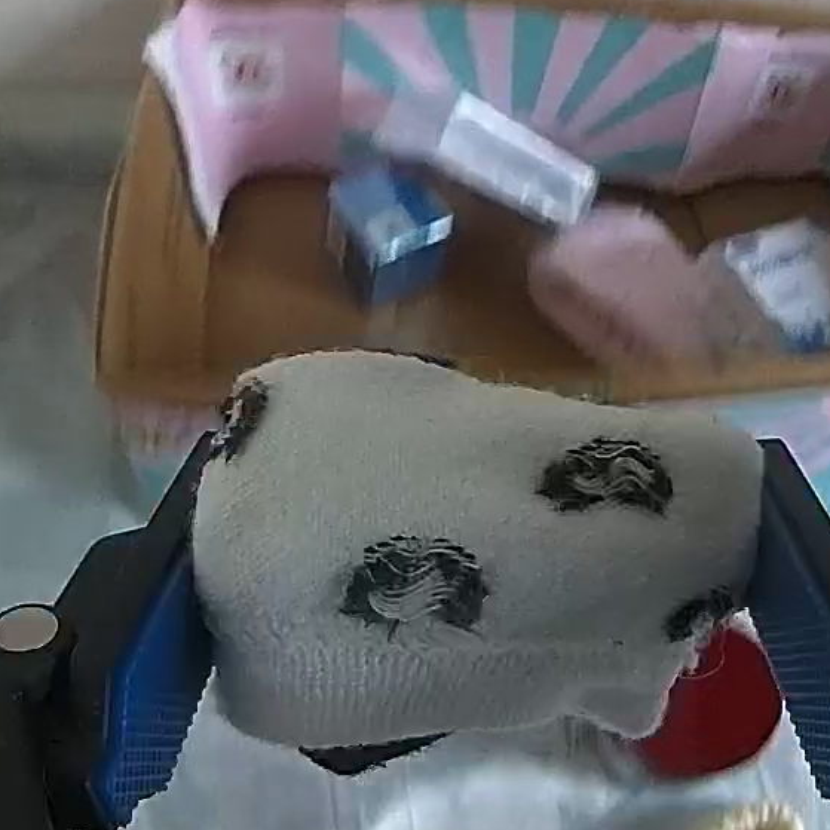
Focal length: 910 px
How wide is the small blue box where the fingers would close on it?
That'd be about 2.0 inches.
